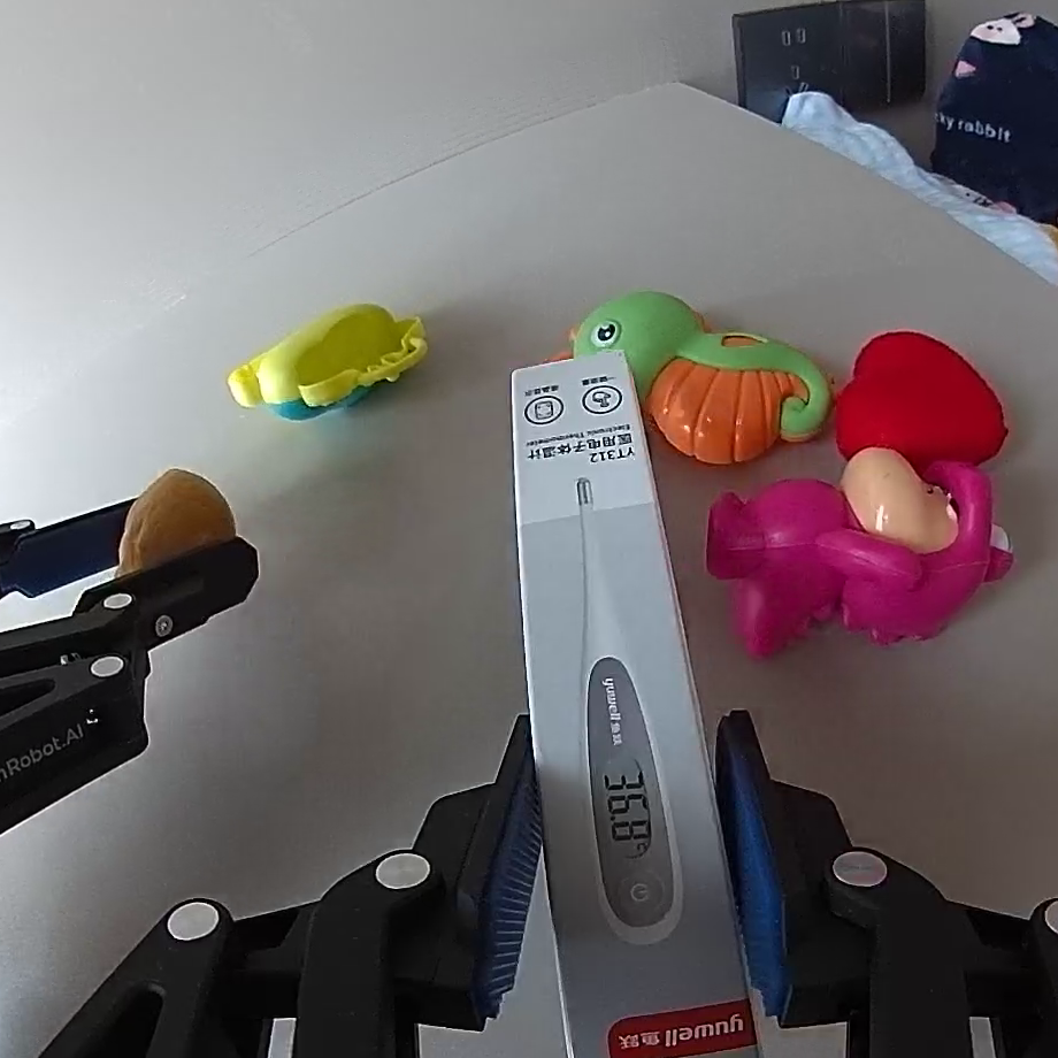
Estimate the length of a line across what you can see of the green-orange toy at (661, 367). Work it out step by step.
Physical size ~ 7.2 cm
Edges: (576, 331), (817, 434)
Size in the image = sqrt((817 - 576)**2 + (434 - 331)**2) = 262 px
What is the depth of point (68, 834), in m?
0.155
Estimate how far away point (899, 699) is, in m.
0.152
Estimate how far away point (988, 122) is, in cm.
35.5
